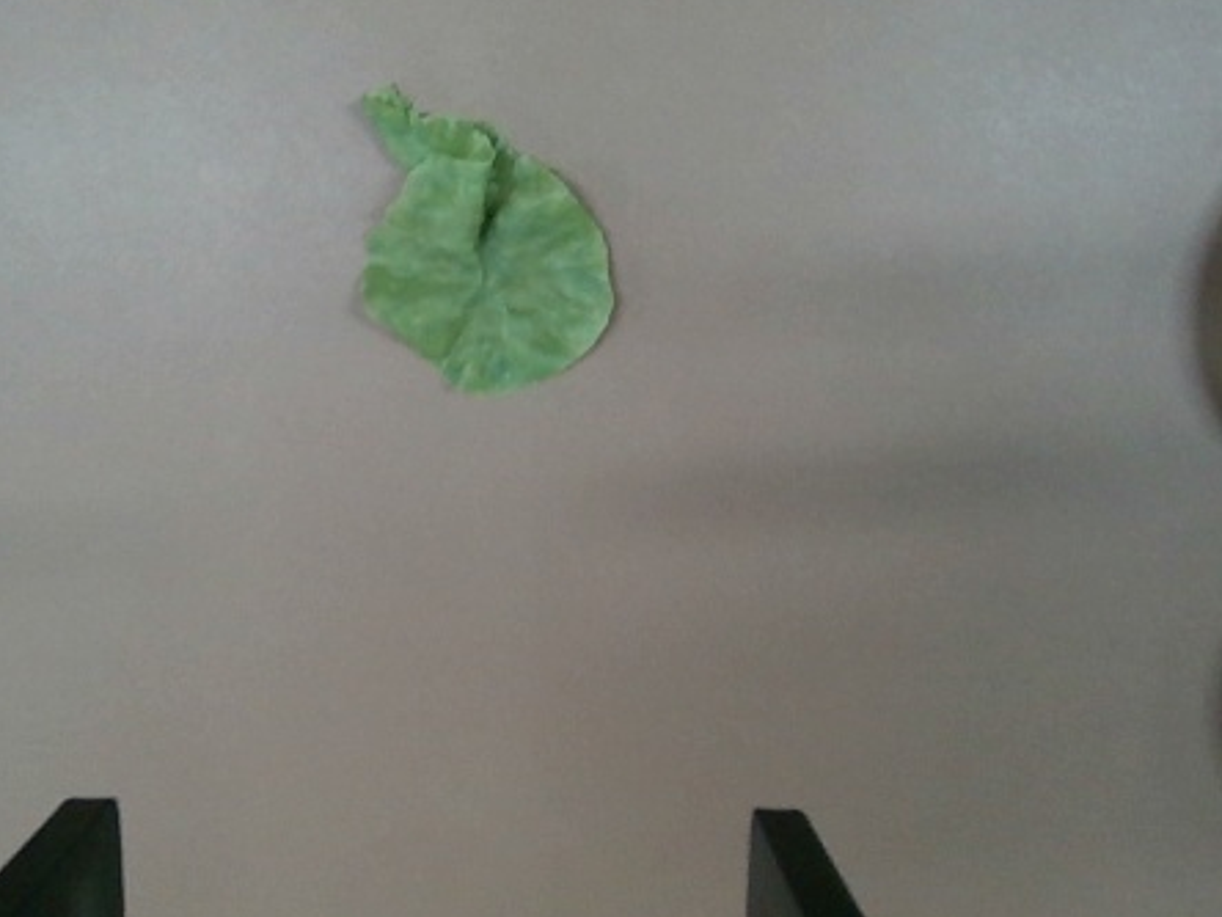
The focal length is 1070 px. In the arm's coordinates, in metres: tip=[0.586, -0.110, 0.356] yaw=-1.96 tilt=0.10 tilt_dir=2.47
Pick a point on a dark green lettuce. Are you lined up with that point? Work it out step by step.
Dark green lettuce: at (496, 271)
Where the gripper would land: (503, 449)
Gap right in the image ≈ -0.001 m
Gap up in the image ≈ 0.085 m
Image right, in the arm's axes = (cos(yaw), sin(yaw)) = (cos(-1.96), sin(-1.96)) = (-0.379, -0.925)
Image up, in the arm's axes = (-sin(yaw), cos(yaw)) = (0.925, -0.379)
Move = gap right × image right + gap up × image up = -0.001 × (-0.379, -0.925) + 0.085 × (0.925, -0.379) = (0.079, -0.031) m
Goal = tip + move = (0.586, -0.110) + (0.079, -0.031) = (0.665, -0.141) m
Distance to move = √(0.079² + (-0.031)²) = 0.085 m
Lined up (within 0.02 m)? 0.085 ≥ 0.02, so no
